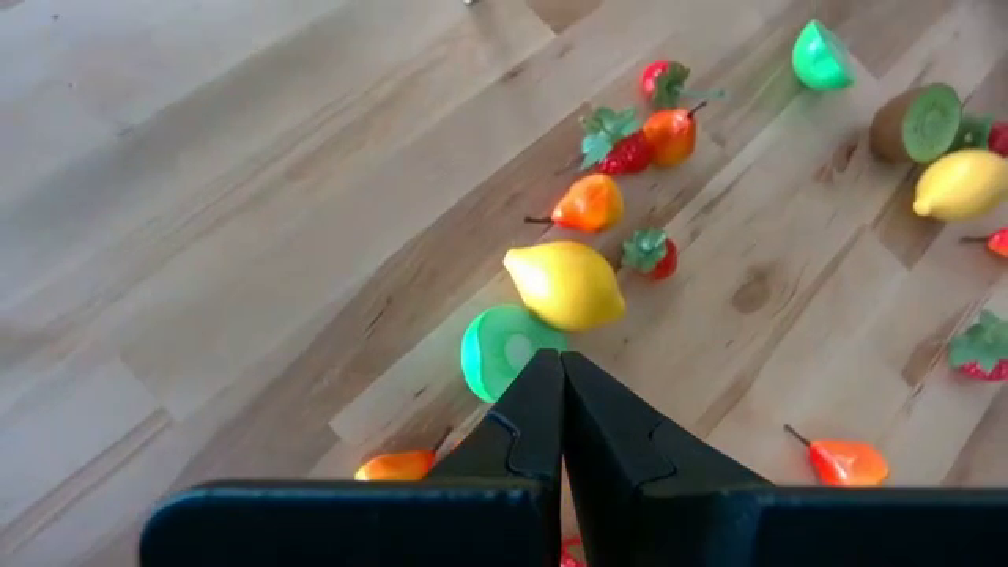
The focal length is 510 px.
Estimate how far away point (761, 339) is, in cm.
29.4
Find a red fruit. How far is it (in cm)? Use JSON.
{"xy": [627, 159], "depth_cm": 28.6}
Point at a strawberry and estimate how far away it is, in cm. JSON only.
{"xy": [978, 348], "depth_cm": 29.8}
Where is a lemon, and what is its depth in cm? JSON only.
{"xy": [561, 273], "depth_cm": 24.1}
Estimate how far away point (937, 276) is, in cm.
33.0
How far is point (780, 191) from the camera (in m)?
0.322
